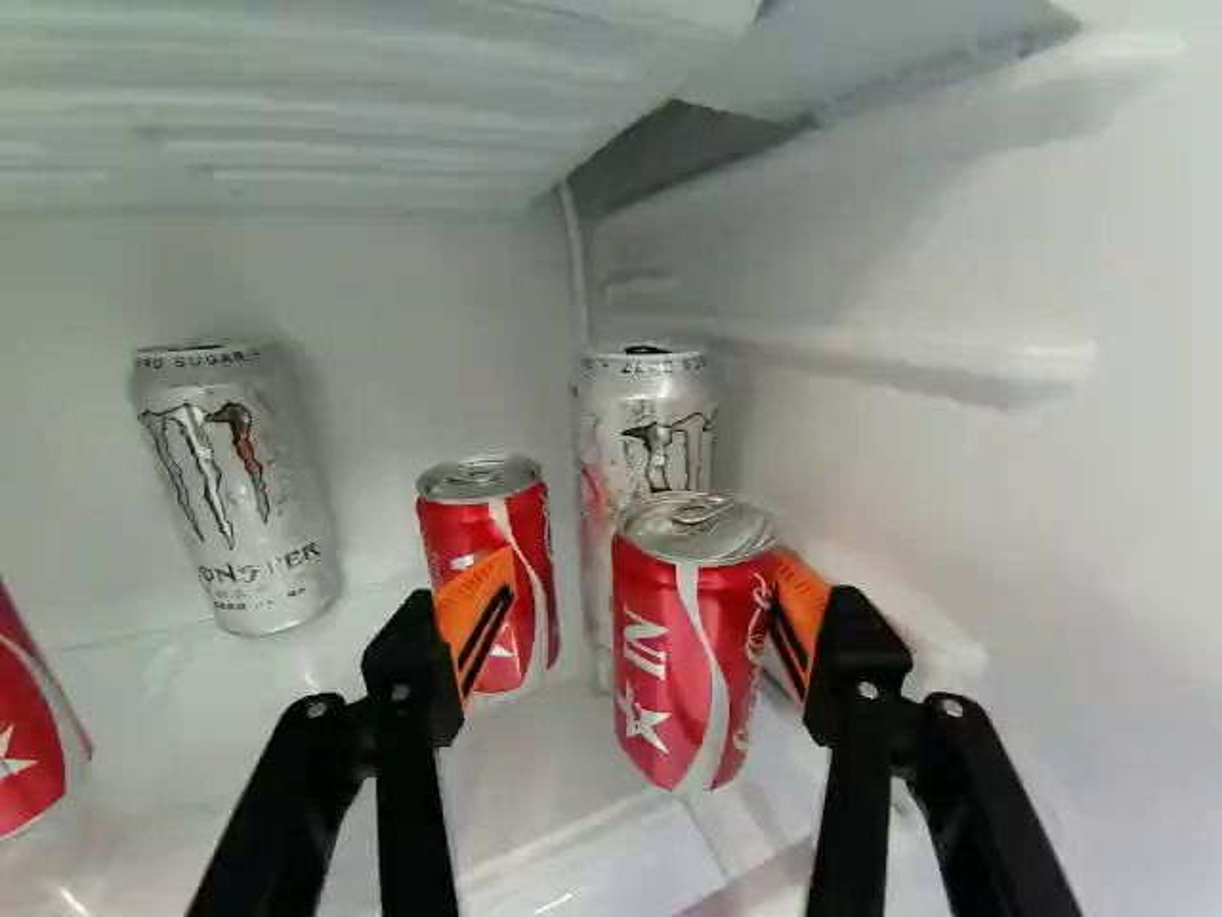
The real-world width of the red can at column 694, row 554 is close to 5.1 cm.
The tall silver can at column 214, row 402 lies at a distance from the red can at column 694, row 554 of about 22.8 cm.
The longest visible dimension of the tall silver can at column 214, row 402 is 15.3 cm.
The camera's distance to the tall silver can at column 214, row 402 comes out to 20.7 cm.
